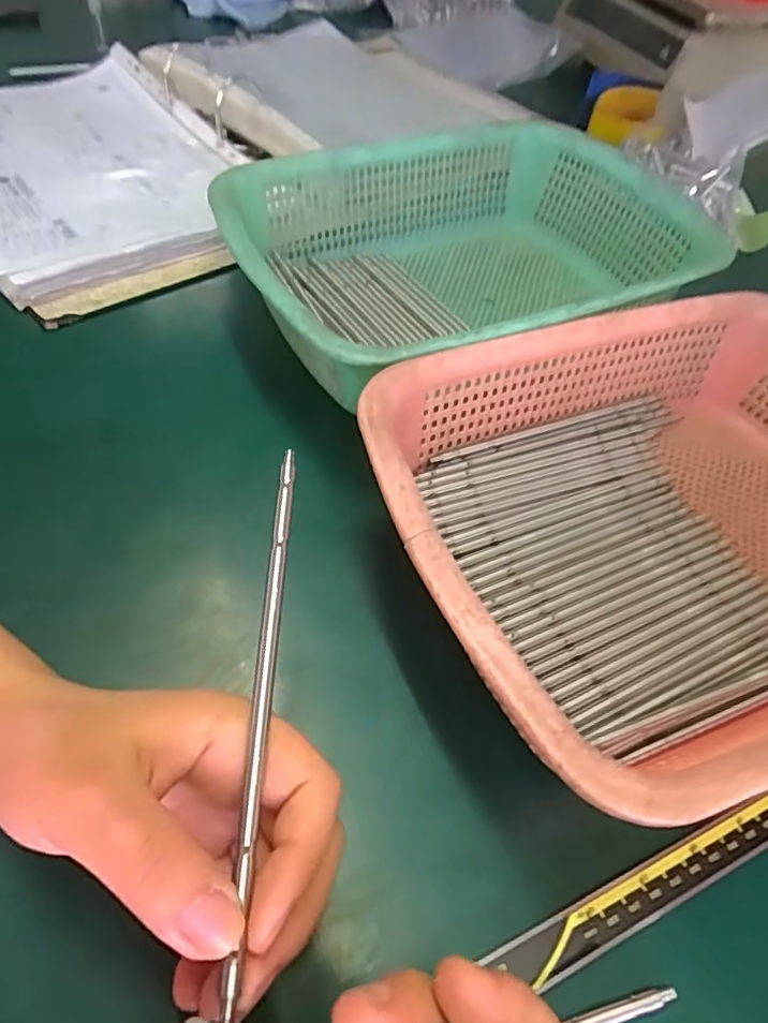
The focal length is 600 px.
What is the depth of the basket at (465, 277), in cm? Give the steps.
Opposite edges: (289, 347), (695, 203)
Physical span ≈ 29.0 cm
Span in the image = √((695 - 289)² + (347 - 203)²) = 431 px
Depth = focal length × physical span / span in the image = 600 × 29.0 / 431 = 40.4 cm
